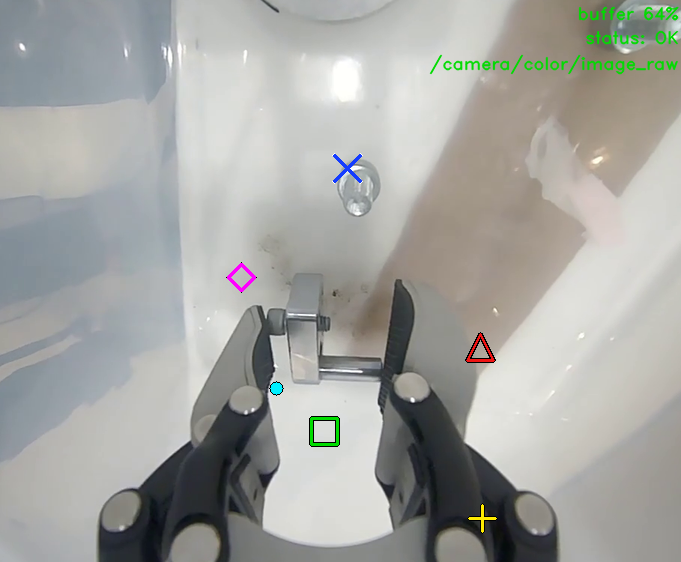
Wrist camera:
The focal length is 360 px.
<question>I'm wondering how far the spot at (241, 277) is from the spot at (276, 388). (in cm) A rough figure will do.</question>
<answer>7 centimeters</answer>
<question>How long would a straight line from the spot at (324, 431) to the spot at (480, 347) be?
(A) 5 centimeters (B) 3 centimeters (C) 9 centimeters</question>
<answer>(C)</answer>
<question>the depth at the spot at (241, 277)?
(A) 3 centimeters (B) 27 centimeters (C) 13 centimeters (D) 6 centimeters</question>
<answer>(C)</answer>
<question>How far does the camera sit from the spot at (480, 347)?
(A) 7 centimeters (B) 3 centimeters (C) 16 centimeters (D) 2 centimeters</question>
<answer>(C)</answer>
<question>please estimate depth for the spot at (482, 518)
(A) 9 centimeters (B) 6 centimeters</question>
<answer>(B)</answer>
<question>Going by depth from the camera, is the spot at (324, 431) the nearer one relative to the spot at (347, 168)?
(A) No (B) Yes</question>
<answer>(A)</answer>
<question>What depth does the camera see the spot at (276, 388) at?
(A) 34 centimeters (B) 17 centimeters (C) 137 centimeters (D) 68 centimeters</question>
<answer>(B)</answer>
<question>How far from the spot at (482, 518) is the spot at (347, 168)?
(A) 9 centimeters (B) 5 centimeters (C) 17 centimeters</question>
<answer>(A)</answer>
